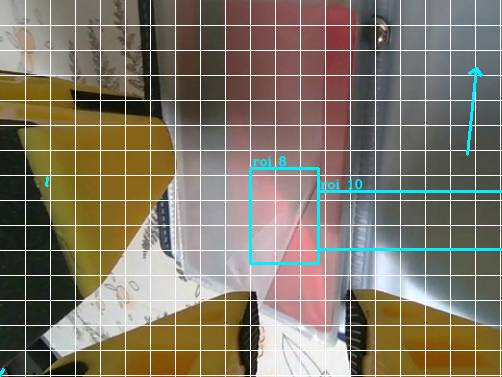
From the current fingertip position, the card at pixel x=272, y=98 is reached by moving 0.007 m left, 0.036 m up and 0.033 m forward.
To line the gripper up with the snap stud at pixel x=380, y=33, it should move 0.016 m right and 0.054 m up.
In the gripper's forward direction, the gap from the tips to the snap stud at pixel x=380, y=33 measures 0.023 m.
